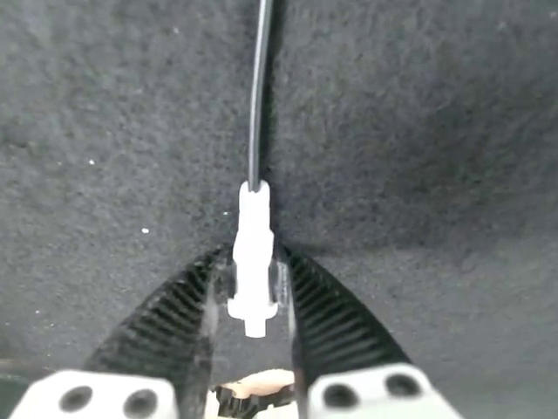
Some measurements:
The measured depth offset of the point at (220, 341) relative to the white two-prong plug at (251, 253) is 0.05 meters.
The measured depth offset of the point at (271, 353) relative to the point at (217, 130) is 0.07 meters.
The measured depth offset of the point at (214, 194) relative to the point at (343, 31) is 0.03 meters.
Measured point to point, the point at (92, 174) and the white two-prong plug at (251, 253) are 0.05 meters apart.
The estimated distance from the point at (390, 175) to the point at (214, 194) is 0.05 meters.
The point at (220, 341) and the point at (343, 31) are 0.13 meters apart.
